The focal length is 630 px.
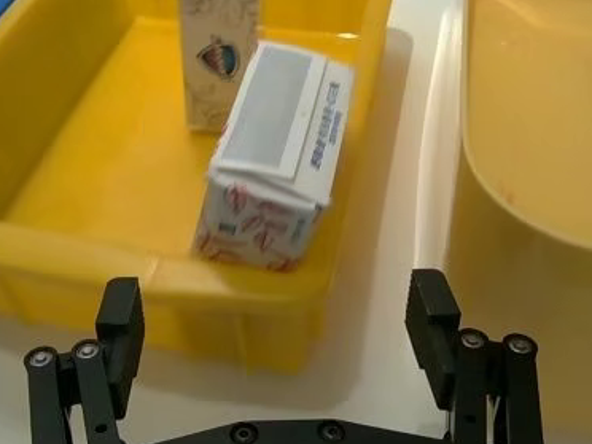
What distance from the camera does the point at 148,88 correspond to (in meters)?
0.337

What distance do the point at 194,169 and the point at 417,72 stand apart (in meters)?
0.140

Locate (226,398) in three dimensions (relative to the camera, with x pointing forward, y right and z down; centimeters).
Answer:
(23.5, -2.6, 6.7)

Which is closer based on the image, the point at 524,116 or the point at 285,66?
the point at 285,66

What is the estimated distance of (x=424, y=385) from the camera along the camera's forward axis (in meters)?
0.241

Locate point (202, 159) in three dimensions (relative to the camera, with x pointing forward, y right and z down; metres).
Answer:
(0.301, -0.045, -0.030)

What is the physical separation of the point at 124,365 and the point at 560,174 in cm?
23.3

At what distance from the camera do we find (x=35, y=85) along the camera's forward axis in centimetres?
29.5

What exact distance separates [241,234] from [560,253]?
83 mm

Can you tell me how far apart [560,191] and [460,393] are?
0.181 metres

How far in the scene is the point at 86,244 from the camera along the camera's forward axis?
0.641 feet

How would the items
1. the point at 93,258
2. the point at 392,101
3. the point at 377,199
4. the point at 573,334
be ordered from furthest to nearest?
the point at 392,101 → the point at 377,199 → the point at 93,258 → the point at 573,334

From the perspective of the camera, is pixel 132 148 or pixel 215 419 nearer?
pixel 215 419

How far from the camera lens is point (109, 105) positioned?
330mm

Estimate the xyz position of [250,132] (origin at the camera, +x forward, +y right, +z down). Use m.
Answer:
(0.170, -0.013, -0.024)

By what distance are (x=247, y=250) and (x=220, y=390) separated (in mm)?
78

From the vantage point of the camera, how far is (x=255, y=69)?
18.5cm

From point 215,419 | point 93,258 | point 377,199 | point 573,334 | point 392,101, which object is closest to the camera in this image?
point 573,334

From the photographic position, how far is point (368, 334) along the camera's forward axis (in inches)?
10.00

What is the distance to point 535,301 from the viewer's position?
0.528 feet

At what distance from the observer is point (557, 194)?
296mm

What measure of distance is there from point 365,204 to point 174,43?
157mm

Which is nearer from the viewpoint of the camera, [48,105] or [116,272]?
[116,272]
